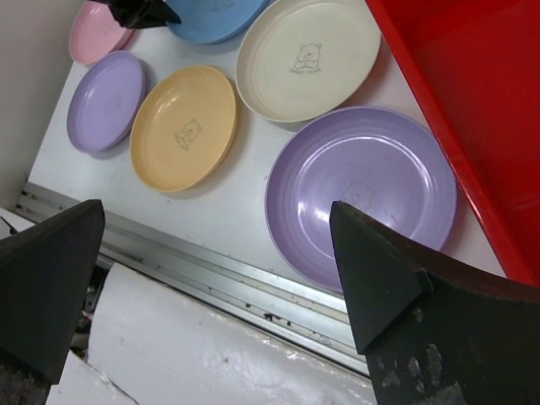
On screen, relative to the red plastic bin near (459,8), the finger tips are lower.
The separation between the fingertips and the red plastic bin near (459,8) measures 42.3 centimeters.
